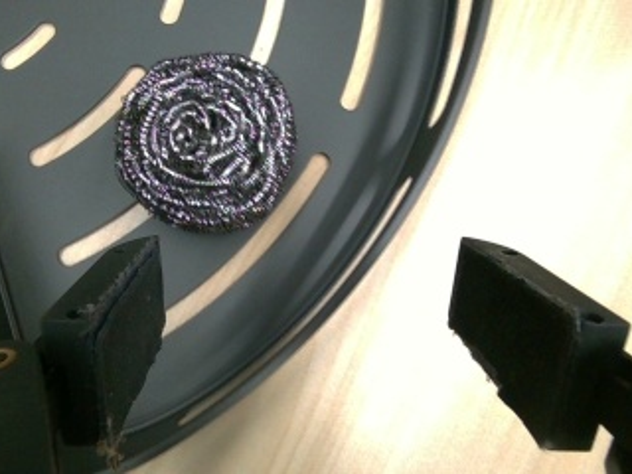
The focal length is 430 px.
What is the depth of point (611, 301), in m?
0.169
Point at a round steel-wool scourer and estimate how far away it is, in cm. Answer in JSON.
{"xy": [204, 129], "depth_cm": 12.8}
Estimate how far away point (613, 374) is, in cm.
6.7
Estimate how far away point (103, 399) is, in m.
0.068
